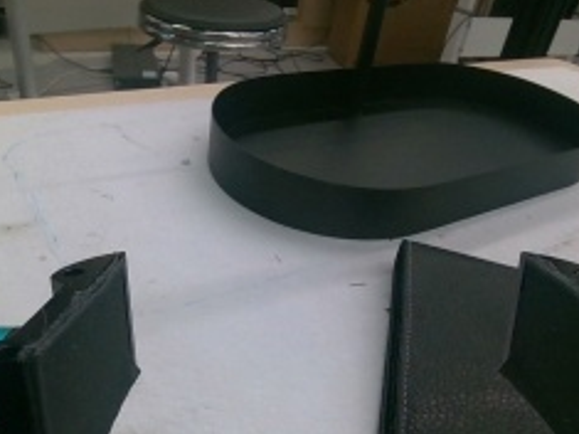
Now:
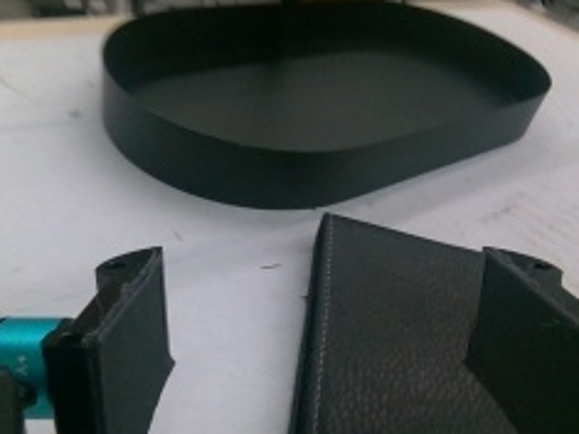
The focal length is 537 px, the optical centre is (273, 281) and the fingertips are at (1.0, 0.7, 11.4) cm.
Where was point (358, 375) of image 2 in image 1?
[439, 368]
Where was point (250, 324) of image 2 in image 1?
[342, 328]
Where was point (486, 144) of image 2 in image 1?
[547, 185]
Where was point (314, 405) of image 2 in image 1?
[402, 388]
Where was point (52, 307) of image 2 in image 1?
[182, 308]
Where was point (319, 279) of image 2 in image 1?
[401, 294]
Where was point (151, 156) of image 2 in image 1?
[252, 195]
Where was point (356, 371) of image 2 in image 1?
[436, 365]
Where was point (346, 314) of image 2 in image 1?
[426, 321]
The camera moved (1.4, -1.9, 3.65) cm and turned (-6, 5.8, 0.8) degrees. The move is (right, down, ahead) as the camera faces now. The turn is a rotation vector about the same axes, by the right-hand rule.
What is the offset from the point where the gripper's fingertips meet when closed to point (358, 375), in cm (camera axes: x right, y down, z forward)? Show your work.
Match in image 1: (439, 368)
Lens distortion: small
Corrected for the turn = (439, 368) rotated by (6, -5.8, -0.8) degrees = (380, 308)
Parallax in y = 308 − 375 = -67 px
Pixels from centre = 308 − 281 = 27 px
Depth = (focal length × move down − pixels from centre × move ahead) ÷ parallax = (537 × (-1.9) − 27 × 3.65) ÷ (-67) = (-1020.3 − 98.55) ÷ (-67) = -1118.85 ÷ (-67) = 16.7 cm
Right of the camera = (x − centre x) × depth ÷ focal length = (358 − 273) × 16.7 ÷ 537 = 2.6 cm
Down from the camera = (y − centre y) × depth ÷ focal length = (375 − 281) × 16.7 ÷ 537 = 2.9 cm
From the fingertips = (right, down, depth) − fingertips = (2.6, 2.9, 16.7) − (1.0, 0.7, 11.4) = (1.6, 2.2, 5.3) cm
Between the fingers? no
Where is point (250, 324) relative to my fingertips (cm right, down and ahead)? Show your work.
Match in image 1: (342, 328)
Lens distortion: small
Corrected for the turn = (342, 328) rotated by (6, -5.8, -0.8) degrees = (287, 271)
Parallax in y = 271 − 324 = -53 px
Pixels from centre = 271 − 281 = -10 px
Depth = (focal length × move down − pixels from centre × move ahead) ÷ parallax = (537 × (-1.9) − (-10) × 3.65) ÷ (-53) = (-1020.3 − (-36.5)) ÷ (-53) = -983.8 ÷ (-53) = 18.6 cm
Right of the camera = (x − centre x) × depth ÷ focal length = (250 − 273) × 18.6 ÷ 537 = -0.8 cm
Down from the camera = (y − centre y) × depth ÷ focal length = (324 − 281) × 18.6 ÷ 537 = 1.5 cm
From the fingertips = (right, down, depth) − fingertips = (-0.8, 1.5, 18.6) − (1.0, 0.7, 11.4) = (-1.8, 0.8, 7.2) cm
Between the fingers? no
